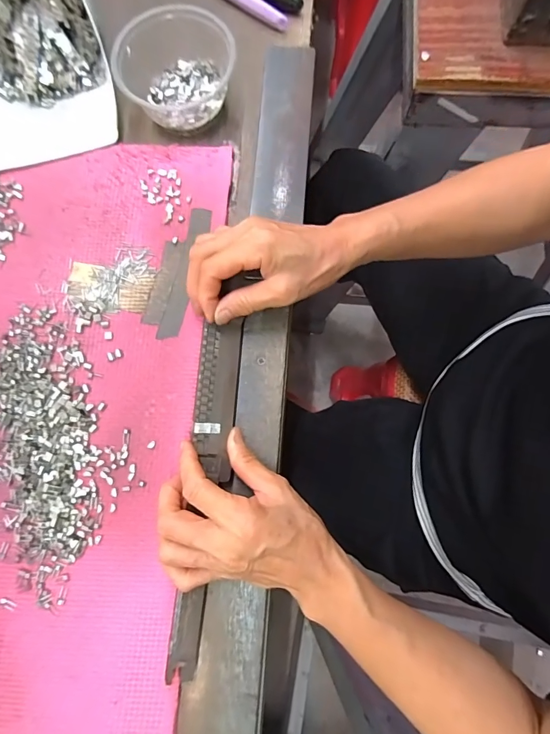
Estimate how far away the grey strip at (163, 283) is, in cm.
34.3
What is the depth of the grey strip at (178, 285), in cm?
34.3
